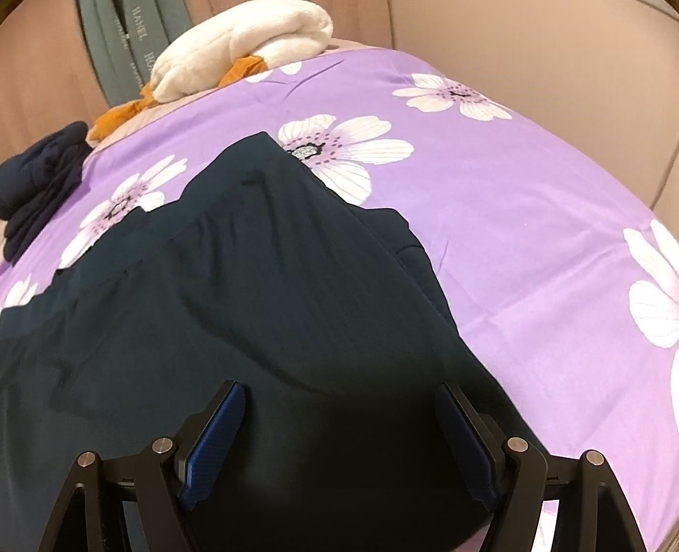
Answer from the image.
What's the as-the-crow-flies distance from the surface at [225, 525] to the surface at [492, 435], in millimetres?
The estimated distance from the surface at [492, 435] to the surface at [225, 525] is 105 mm.
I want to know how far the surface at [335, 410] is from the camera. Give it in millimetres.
The distance from the camera to the surface at [335, 410] is 108 mm.
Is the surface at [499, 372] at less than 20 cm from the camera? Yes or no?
Yes.
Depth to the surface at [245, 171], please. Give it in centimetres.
The surface at [245, 171] has a depth from the camera of 22.1 cm.
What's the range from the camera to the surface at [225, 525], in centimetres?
The distance from the camera to the surface at [225, 525] is 7.9 cm.
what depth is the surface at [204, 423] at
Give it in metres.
The surface at [204, 423] has a depth from the camera of 0.078 m.
